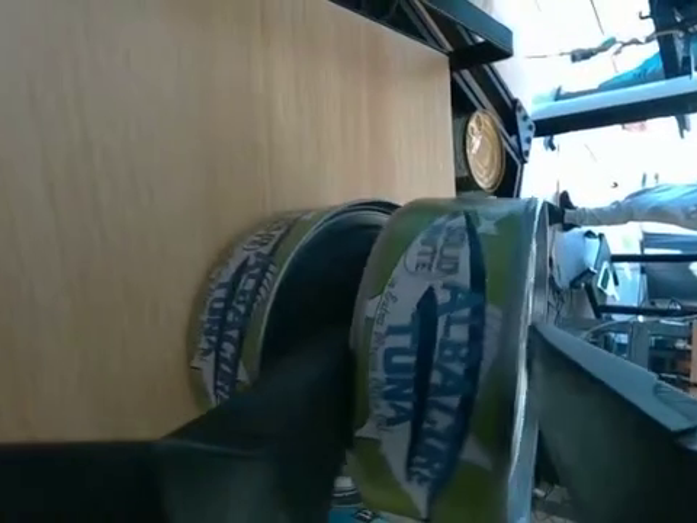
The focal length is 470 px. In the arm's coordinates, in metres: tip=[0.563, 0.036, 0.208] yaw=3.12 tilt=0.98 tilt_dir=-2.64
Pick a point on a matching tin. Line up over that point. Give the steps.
Matching tin: at (254, 313)
Where the gripper would land: (280, 329)
Gap right in the image ~ -0.029 m
Gap up in the image ~ 0.006 m
Image right, in the arm's axes = (cos(yaw), sin(yaw)) = (cos(3.12), sin(3.12)) = (-1.000, 0.022)
Image up, in the arm's axes = (-sin(yaw), cos(yaw)) = (-0.022, -1.000)
Move = gap right * image right + gap up * image up = -0.029 * (-1.000, 0.022) + 0.006 * (-0.022, -1.000) = (0.029, -0.007) m
New position = tip + move = (0.563, 0.036) + (0.029, -0.007) = (0.592, 0.029) m
Length of the move = sqrt(0.029**2 + (-0.007)**2) = 0.030 m
Lined up before the move (within 0.02 m)? 0.030 >= 0.02, so no
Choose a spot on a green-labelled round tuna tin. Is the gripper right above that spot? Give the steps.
Green-labelled round tuna tin: at (443, 356)
Where the gripper would land: (280, 329)
Gap right in the image ~ -0.018 m (measured parallel to the ground, though from here the point appears right of the landing spot)
Gap up in the image ~ 0.000 m
Image right, in the arm's axes = (cos(yaw), sin(yaw)) = (cos(3.12), sin(3.12)) = (-1.000, 0.022)
Image up, in the arm's axes = (-sin(yaw), cos(yaw)) = (-0.022, -1.000)
Move = gap right * image right + gap up * image up = -0.018 * (-1.000, 0.022) + 0.000 * (-0.022, -1.000) = (0.018, 0.000) m
New position = tip + move = (0.563, 0.036) + (0.018, 0.000) = (0.581, 0.036) m
Length of the move = sqrt(0.018**2 + 0.000**2) = 0.018 m
Lined up (within 0.02 m)? 0.018 < 0.02, so yes
